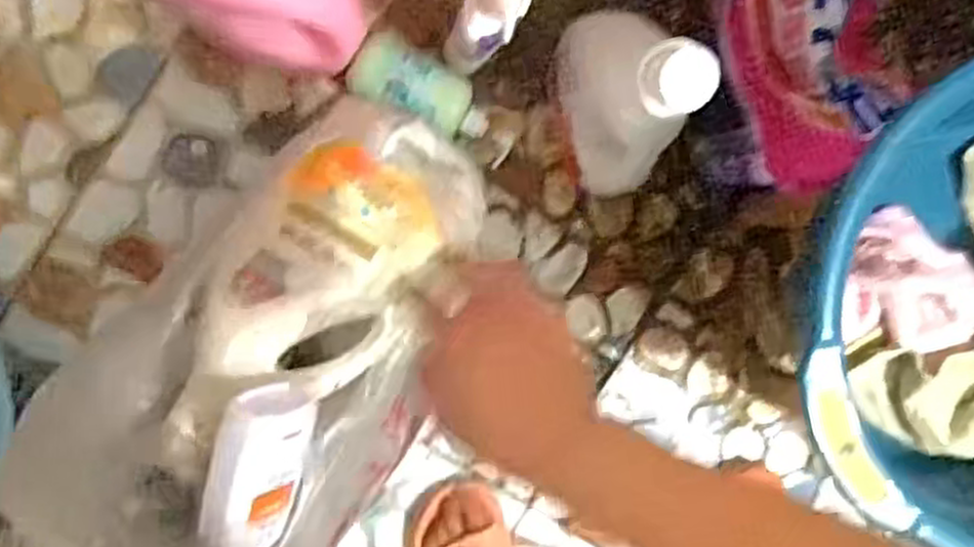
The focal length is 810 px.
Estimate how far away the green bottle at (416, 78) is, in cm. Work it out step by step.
Edge pixels: (351, 62), (487, 125)
Real size ≈ 15.6 cm
Size in pixels = √((487 − 351)² + (125 − 62)²) = 150 px
Distance = focal length × real size / size in pixels = 810 × 15.6 / 150 = 84.2 cm
